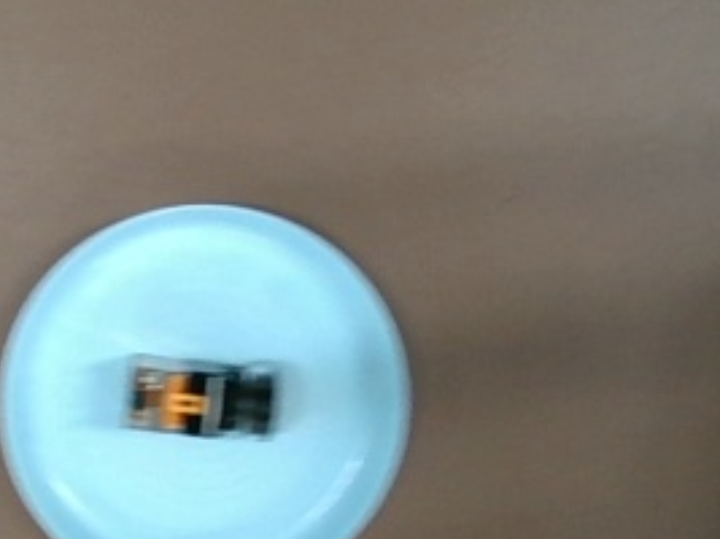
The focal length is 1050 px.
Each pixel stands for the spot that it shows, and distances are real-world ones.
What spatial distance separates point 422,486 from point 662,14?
9.63 inches

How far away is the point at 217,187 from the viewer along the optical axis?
1.591 feet

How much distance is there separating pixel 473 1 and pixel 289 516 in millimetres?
253

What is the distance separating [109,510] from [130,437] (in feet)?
0.12

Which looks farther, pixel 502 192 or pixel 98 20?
pixel 502 192

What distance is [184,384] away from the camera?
1.485ft

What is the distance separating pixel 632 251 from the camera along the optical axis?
1.720ft

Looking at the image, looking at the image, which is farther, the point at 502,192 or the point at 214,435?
the point at 502,192

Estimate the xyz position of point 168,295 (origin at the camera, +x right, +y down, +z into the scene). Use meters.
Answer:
(-0.088, 0.012, 0.476)

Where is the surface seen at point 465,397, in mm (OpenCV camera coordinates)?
(49, 62, 515)

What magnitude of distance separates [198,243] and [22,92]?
106 millimetres

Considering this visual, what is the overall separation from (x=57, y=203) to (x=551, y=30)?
0.786 feet

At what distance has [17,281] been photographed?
0.47 metres

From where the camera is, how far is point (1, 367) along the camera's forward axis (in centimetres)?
47.2

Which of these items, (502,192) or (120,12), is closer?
(120,12)

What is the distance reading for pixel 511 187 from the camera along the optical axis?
51.1cm

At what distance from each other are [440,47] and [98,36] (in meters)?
0.16

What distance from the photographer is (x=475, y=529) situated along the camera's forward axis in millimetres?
521

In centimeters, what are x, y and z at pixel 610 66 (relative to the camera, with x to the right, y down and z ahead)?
(11.2, -9.2, 51.5)

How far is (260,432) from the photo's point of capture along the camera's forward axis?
475 millimetres

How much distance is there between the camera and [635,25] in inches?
20.31
